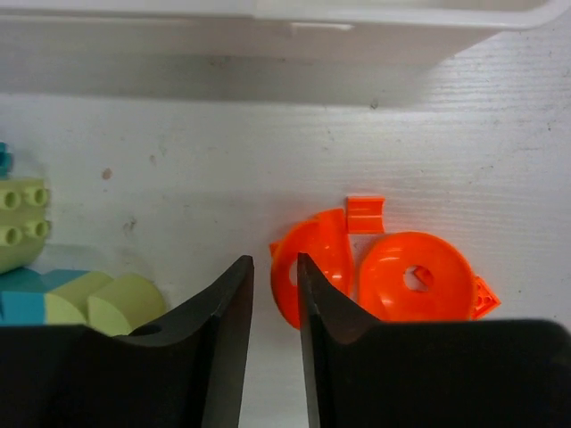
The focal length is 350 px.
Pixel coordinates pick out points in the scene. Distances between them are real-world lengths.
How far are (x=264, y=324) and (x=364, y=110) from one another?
112 millimetres

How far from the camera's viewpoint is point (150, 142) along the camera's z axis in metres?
0.165

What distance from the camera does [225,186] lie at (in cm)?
16.6

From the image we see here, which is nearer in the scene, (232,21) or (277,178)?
(232,21)

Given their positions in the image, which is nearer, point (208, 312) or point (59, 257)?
point (208, 312)

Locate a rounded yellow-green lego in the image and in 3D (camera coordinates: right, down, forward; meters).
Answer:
[115, 303], at (-0.073, 0.037, 0.149)

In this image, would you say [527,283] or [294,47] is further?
[527,283]

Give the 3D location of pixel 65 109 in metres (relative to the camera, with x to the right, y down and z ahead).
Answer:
(-0.105, -0.051, 0.166)

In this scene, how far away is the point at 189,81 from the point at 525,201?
161 millimetres

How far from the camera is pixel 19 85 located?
0.543ft

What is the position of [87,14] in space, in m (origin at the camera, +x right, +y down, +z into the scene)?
(-0.060, -0.061, 0.105)

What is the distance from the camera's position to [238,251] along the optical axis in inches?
6.70

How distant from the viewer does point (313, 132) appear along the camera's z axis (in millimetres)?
159

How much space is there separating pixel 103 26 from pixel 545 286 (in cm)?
21.2

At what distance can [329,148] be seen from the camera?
0.524 feet

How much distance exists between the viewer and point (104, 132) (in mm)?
166

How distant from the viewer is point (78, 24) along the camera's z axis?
11.9 centimetres

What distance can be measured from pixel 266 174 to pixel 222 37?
0.060 metres
